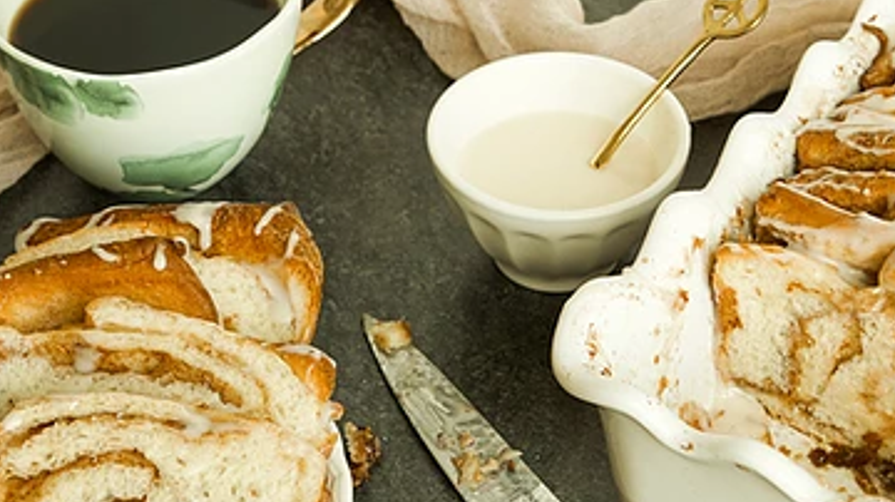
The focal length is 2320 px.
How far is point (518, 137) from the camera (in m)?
0.946
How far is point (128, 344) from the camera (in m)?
0.823
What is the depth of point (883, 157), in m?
0.854
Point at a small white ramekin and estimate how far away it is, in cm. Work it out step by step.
Pixel: (555, 229)
Endpoints: (510, 58), (600, 274)
Size in pixels = √((600 − 510)² + (274 − 58)²) = 234 px
Physical size ≈ 9.4 cm
Distance = focal length × physical size ÷ size in pixels = 2320 × 9.4 ÷ 234 = 93.2 cm
